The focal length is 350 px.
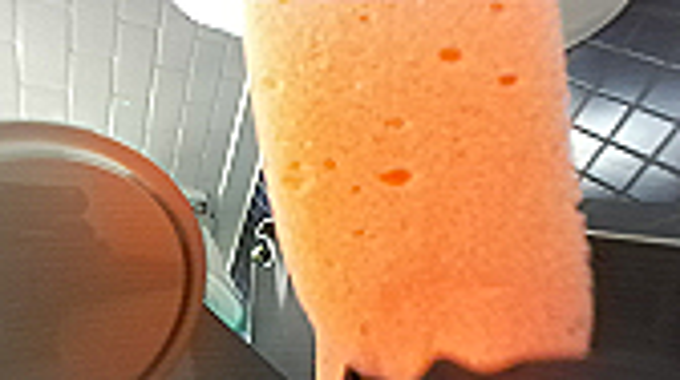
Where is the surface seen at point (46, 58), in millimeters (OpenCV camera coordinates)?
(-561, -267, 693)

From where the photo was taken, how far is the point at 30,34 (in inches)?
26.05

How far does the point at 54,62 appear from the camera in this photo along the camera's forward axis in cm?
70.4

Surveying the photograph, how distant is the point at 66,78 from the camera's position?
0.73 meters

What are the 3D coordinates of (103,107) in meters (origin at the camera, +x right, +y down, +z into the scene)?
(-0.511, -0.194, 0.791)

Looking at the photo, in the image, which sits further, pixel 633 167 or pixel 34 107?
pixel 34 107

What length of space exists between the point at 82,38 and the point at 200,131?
1.024 ft

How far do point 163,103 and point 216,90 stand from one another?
13.0 centimetres

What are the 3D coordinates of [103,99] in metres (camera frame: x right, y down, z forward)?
(-0.506, -0.210, 0.783)

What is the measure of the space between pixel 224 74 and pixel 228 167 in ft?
0.84

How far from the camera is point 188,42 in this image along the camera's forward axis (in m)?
0.82

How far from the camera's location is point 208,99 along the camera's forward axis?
901mm

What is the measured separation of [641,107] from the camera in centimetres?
44.1

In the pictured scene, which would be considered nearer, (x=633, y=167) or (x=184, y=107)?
(x=633, y=167)

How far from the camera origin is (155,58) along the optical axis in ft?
2.60

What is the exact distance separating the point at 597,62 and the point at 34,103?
3.291 feet

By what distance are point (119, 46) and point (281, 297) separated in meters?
0.63

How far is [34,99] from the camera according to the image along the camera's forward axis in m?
0.72

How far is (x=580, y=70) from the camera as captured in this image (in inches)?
19.44

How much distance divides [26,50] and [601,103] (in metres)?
0.98
